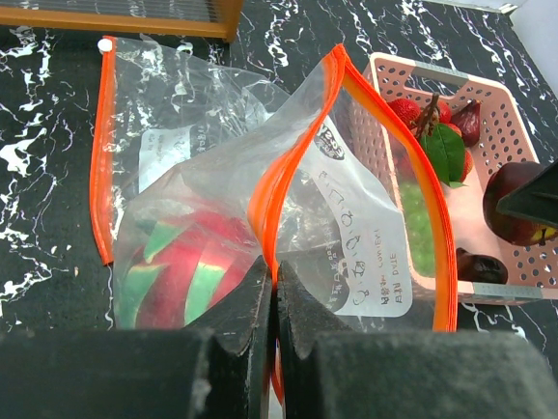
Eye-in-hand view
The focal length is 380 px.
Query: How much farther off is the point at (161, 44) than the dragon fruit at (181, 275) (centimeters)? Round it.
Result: about 22cm
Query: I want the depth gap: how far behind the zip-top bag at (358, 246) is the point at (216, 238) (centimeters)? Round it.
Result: about 5cm
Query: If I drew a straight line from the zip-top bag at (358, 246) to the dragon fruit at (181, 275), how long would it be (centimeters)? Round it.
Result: about 12cm
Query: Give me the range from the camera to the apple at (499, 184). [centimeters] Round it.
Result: about 38cm
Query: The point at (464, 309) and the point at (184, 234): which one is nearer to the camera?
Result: the point at (184, 234)
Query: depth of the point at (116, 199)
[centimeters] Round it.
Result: about 37cm
